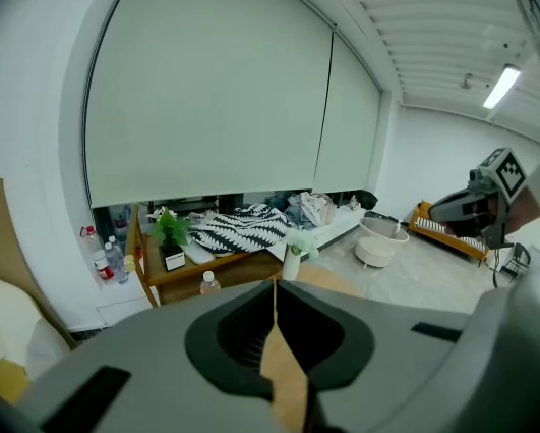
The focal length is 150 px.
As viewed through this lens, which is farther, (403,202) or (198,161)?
(403,202)

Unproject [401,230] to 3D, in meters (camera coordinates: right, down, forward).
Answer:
(1.543, 0.190, 1.483)

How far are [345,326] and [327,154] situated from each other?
1758 mm

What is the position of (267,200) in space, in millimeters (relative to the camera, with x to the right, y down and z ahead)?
(-25, -190, 1782)

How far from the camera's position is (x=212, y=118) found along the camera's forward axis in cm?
75.8

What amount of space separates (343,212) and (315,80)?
1693 mm

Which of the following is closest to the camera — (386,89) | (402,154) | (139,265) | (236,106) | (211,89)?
(139,265)

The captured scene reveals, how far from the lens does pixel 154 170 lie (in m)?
0.685

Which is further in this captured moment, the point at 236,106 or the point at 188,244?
the point at 236,106

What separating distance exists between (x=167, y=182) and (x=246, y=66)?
0.870 m

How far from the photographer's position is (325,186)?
1.725 m

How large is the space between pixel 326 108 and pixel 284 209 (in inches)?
44.80

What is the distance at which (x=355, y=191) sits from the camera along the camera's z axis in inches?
97.72

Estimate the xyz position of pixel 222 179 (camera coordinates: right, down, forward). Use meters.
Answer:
(-0.308, -0.234, 0.947)

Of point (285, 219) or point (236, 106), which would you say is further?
point (236, 106)

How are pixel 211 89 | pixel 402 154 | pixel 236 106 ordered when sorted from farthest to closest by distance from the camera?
pixel 402 154 → pixel 236 106 → pixel 211 89

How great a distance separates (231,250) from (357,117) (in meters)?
2.277

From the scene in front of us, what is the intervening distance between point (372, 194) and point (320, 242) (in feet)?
5.663

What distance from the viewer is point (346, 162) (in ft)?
6.077

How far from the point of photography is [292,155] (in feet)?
4.034

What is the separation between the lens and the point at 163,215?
0.463m

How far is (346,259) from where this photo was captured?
5.592 feet

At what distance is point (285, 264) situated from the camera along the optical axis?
0.715m
